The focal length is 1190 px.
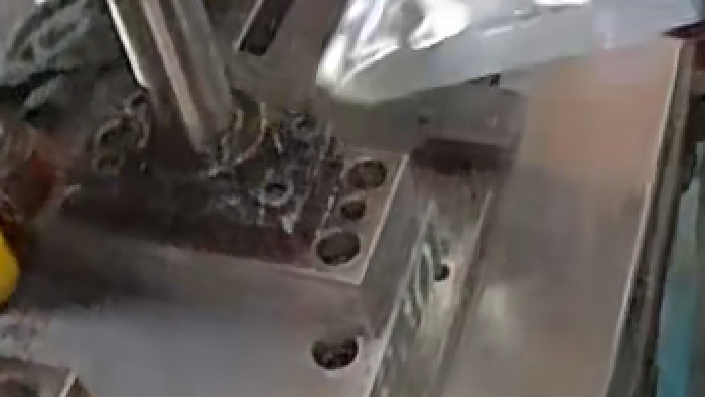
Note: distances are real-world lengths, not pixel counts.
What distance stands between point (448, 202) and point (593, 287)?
147 millimetres

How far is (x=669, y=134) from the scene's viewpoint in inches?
27.87

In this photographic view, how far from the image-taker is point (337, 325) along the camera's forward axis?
20.49 inches

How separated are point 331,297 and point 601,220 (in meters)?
0.290

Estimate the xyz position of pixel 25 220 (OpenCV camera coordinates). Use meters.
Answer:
(-0.146, 0.010, 0.551)

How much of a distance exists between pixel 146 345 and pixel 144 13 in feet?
0.536

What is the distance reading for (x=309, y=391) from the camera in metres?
0.507

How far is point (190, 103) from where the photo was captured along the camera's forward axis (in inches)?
18.41

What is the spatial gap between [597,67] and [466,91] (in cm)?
7.6

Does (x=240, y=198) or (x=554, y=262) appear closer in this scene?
(x=240, y=198)

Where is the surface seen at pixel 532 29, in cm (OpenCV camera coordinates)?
(10.0, -9.4, 65.5)

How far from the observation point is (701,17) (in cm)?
64.1

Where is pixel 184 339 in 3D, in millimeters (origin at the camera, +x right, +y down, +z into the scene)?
(-73, 62, 533)

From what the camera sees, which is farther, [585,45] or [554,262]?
[554,262]

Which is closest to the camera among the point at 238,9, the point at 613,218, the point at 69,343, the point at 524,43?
the point at 69,343

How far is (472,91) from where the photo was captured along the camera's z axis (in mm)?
669

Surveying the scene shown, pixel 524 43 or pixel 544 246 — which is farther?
pixel 544 246

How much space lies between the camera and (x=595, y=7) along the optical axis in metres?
0.670

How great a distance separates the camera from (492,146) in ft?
2.314

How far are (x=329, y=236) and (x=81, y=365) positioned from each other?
0.122 meters

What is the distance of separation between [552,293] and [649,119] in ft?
0.450

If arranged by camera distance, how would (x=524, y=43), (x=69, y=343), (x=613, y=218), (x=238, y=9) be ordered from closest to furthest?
(x=69, y=343) < (x=524, y=43) < (x=613, y=218) < (x=238, y=9)

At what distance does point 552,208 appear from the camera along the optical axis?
73.2cm
